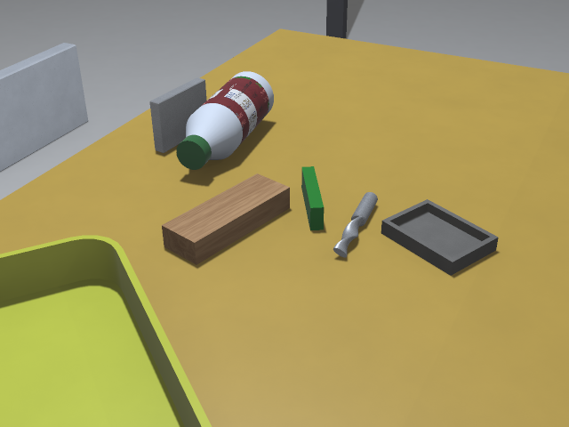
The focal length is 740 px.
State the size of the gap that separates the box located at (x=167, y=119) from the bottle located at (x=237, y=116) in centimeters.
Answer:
0.8 cm.
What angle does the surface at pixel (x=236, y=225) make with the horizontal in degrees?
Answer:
89°.
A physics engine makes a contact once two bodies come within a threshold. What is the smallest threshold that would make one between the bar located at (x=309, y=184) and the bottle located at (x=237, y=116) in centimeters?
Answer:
7.9 cm.
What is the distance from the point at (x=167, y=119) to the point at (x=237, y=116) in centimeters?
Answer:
7.4 cm.
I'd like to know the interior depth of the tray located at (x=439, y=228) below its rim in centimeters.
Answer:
0.8 cm.
